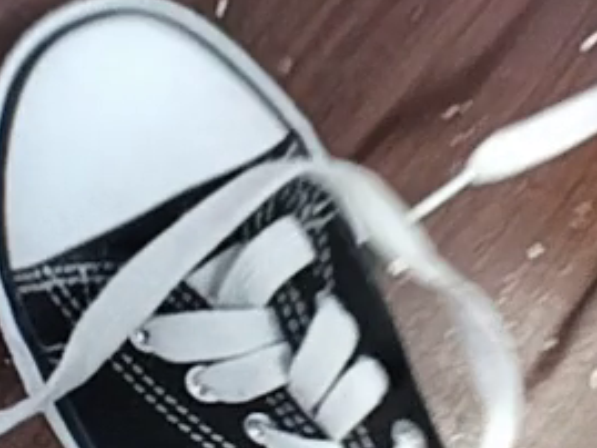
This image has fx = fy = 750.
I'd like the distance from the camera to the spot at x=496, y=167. 223 millimetres
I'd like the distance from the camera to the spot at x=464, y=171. 220 millimetres
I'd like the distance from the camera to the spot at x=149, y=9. 171 millimetres
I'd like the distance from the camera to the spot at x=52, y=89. 160 millimetres
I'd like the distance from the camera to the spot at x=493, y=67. 227 millimetres
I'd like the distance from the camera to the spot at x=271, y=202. 160 millimetres
